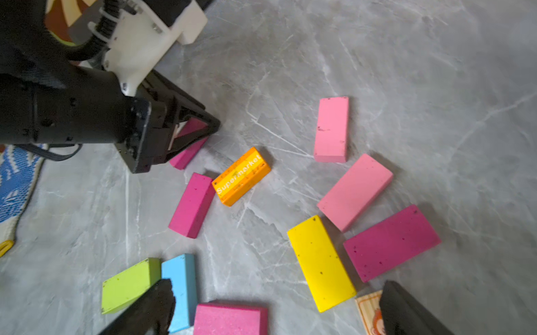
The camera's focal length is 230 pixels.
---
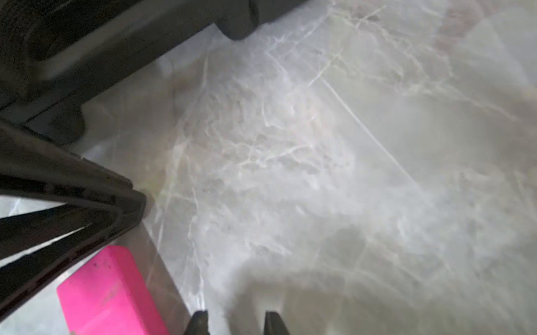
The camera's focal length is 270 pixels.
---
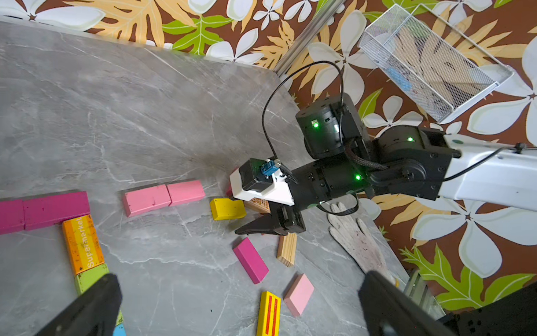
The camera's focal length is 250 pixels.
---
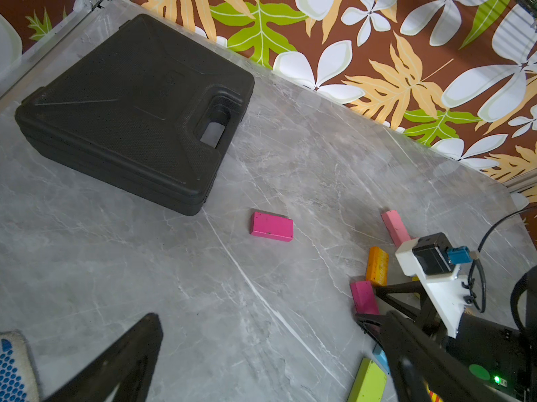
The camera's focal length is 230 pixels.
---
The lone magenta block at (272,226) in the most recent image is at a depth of 12 inches.
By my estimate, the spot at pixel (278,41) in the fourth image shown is 19 inches from the camera.
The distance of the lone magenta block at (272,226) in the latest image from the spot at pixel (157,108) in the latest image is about 8 inches.
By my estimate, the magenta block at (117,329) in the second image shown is 4 inches from the camera.
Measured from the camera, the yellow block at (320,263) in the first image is 7 inches away.
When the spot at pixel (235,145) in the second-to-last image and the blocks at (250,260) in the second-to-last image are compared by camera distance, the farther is the spot at pixel (235,145) in the second-to-last image.
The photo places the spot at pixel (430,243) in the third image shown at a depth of 29 inches.
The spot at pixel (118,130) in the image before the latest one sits 14 inches from the camera.
